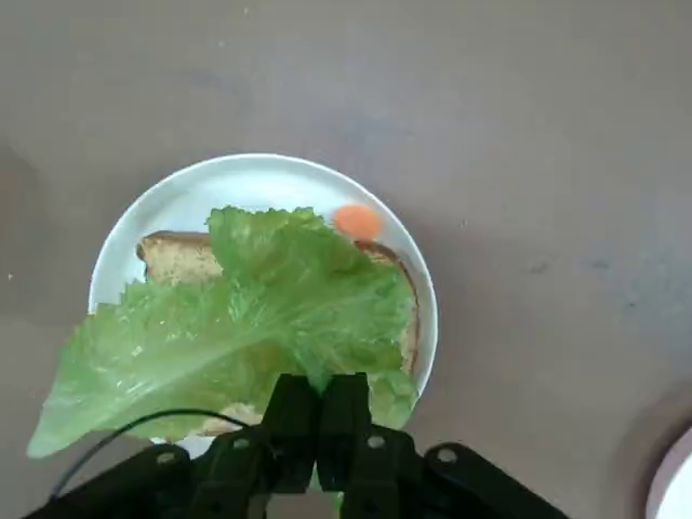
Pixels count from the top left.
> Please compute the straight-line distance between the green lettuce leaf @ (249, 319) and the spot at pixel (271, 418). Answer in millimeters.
45 mm
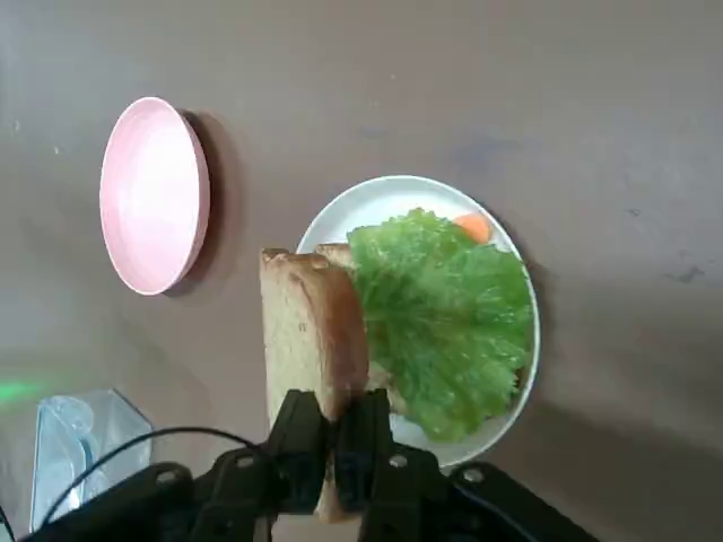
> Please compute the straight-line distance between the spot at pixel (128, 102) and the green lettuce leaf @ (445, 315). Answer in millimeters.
479 mm
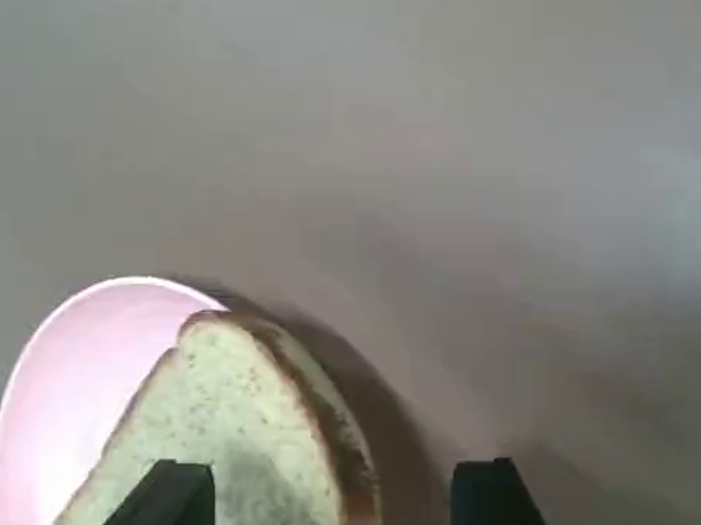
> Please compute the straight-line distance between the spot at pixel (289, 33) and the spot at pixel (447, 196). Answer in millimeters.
99 mm
